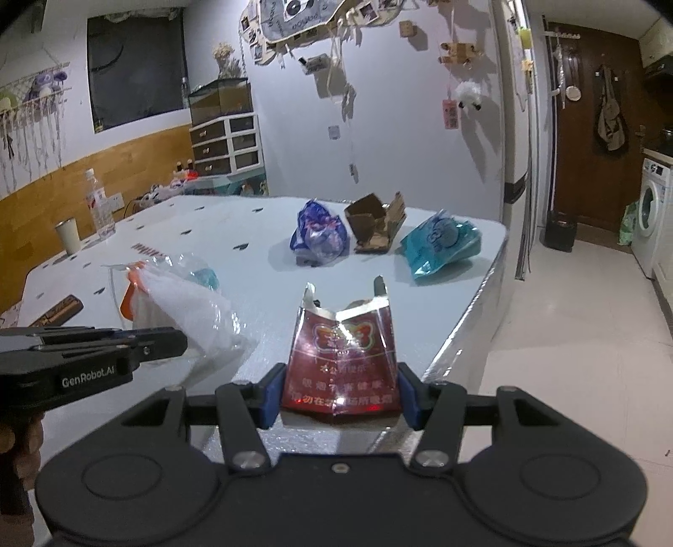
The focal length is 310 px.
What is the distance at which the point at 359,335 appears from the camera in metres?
0.141

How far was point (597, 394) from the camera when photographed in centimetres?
88.5

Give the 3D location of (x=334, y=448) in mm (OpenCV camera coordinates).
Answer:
(-6, 95, 173)

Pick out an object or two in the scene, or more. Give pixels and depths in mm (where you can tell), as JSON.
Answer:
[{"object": "torn brown cardboard box", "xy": [377, 227], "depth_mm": 411}, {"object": "teal wrapper", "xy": [440, 242], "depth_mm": 328}, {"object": "cup", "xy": [68, 238]}, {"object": "washing machine", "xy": [652, 219]}, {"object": "flattened red cigarette box", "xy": [343, 362], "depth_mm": 131}, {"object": "blue-purple wrapper", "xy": [320, 234], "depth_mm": 389}]

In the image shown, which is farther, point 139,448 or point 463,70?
point 463,70

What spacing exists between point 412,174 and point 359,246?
749mm

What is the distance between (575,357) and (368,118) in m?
1.306

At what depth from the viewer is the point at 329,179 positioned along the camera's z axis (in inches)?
50.30

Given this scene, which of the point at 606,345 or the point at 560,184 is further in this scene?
the point at 560,184

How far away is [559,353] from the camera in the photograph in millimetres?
1119

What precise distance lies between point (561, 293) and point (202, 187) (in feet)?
6.574

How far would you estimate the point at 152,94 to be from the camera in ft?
4.303

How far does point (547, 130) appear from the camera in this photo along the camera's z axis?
6.353ft

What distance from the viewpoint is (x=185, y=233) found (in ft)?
2.030

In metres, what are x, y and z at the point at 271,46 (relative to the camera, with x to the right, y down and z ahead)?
(-0.326, -1.107, 1.061)

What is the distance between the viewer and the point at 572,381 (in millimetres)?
976

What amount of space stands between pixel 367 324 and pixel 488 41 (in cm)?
100.4

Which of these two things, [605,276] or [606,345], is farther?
[605,276]
